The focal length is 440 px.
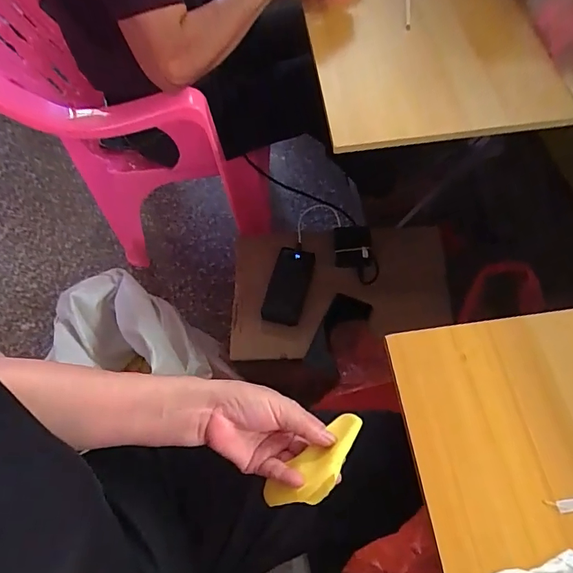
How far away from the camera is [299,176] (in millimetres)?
1173

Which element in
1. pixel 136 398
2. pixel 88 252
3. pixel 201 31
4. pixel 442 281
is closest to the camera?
pixel 136 398

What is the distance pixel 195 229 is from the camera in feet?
3.979

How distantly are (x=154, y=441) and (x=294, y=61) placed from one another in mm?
669

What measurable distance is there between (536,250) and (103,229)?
3.527 feet

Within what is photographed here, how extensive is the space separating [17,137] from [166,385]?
1.347 m

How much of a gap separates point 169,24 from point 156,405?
0.458 m

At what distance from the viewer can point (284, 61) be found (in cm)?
77.6

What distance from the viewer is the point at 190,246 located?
1.185 meters

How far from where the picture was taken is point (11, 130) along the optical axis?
55.65 inches

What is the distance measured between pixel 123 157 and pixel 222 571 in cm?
77.8

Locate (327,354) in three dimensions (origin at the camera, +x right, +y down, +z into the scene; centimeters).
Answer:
(7.5, 12.4, 81.2)

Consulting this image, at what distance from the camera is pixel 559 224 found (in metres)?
0.884

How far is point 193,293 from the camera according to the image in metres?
1.110

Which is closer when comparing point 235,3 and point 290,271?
point 235,3

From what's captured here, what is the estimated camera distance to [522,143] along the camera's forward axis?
31.86 inches

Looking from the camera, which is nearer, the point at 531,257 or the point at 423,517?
the point at 423,517

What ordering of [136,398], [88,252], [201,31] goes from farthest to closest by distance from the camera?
[88,252] → [201,31] → [136,398]

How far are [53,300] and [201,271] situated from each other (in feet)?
1.228

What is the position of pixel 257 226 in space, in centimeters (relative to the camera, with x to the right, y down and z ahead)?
(-7.0, -14.5, 108.1)

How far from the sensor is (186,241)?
119.7 cm

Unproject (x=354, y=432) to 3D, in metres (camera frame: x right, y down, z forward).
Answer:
(0.061, 0.130, 0.394)

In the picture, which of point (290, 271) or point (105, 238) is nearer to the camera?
point (290, 271)
